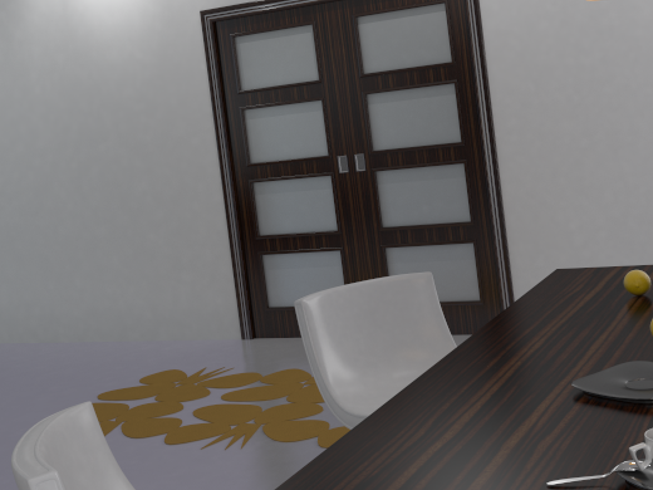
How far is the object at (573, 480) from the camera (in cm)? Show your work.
Edges: (547, 486), (640, 463)
Actual size ~ 14.4 cm
Size in pixels = sqrt((640 - 547)**2 + (486 - 463)**2) = 96 px
Focal length ~ 1110 px
Distance = focal length * actual size / size in pixels = 1110 * 14.4 / 96 = 166.5 cm
